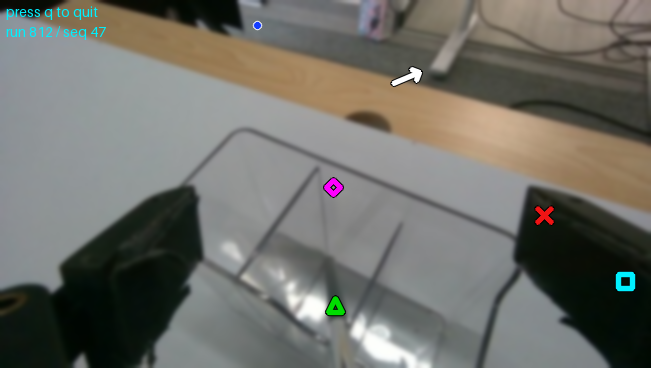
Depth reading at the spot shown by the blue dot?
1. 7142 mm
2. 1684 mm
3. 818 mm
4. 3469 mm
2
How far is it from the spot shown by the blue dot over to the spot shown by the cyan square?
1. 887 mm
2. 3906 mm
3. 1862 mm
3
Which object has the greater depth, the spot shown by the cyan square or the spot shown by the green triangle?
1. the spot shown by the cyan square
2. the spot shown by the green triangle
2
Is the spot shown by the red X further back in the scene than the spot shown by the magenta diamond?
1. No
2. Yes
1
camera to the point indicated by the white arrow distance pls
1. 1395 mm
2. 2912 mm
1
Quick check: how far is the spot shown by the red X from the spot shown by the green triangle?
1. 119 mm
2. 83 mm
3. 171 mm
2
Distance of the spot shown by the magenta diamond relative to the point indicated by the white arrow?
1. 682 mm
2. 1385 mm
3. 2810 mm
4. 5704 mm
2
